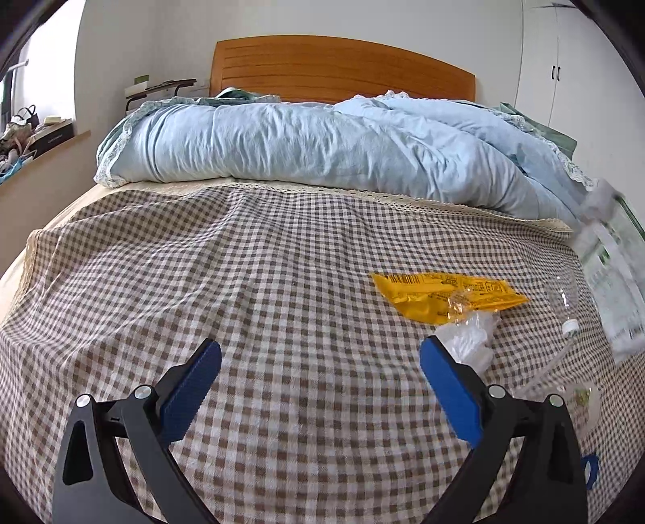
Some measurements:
The nearer to the camera, of the spot at (284, 220) and the spot at (273, 276), is the spot at (273, 276).
Measured from the camera, the spot at (142, 275) is 23.4 cm away.
Between the spot at (273, 276) and the spot at (136, 161), the distance is 48.7 cm.
From the lens, the spot at (283, 309) is about 22.9 cm away.
